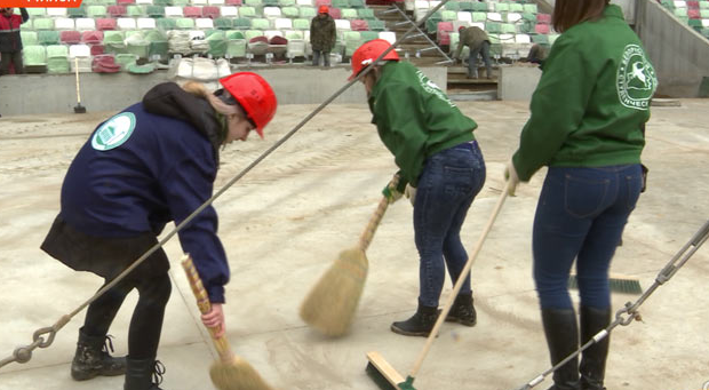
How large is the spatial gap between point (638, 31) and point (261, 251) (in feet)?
54.1

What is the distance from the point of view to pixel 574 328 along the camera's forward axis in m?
3.00

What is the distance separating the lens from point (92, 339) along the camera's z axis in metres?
3.37

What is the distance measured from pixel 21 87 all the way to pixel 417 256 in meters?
9.27

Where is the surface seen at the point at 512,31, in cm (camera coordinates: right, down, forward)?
(331, -343, 1668)

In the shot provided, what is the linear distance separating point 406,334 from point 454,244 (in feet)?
1.67

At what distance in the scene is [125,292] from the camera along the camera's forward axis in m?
3.25

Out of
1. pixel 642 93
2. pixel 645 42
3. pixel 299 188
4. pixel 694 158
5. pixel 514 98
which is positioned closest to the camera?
pixel 642 93

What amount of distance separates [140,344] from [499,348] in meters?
1.74

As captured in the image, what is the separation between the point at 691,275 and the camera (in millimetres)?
4930

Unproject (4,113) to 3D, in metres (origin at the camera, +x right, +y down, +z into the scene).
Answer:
(-5.55, -1.28, 12.23)

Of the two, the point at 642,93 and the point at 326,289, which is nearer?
the point at 642,93

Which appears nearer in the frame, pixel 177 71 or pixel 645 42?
pixel 177 71

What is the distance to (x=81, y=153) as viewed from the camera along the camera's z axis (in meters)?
2.93

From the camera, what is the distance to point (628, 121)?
2766 mm

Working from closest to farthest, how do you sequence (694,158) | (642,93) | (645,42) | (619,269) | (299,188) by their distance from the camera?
(642,93) → (619,269) → (299,188) → (694,158) → (645,42)

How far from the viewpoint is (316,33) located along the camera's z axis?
13.9 meters

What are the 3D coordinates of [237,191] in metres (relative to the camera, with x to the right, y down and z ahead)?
(-1.05, -0.03, 7.05)

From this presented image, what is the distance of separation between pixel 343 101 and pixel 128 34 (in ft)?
12.9

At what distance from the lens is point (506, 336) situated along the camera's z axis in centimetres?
399

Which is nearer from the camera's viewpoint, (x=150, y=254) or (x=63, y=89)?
(x=150, y=254)

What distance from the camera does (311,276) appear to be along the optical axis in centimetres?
486

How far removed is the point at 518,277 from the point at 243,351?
1904 mm
